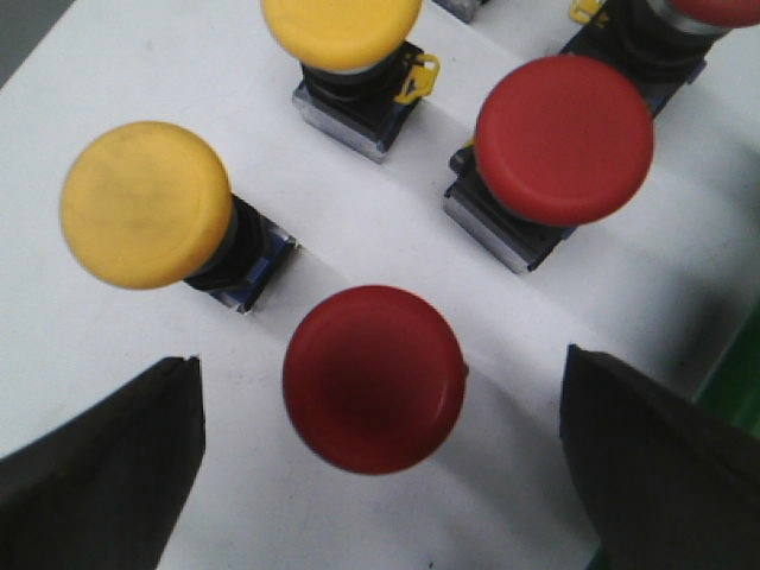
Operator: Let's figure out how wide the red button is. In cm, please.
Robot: Edge to edge, the red button spans 3.8 centimeters.
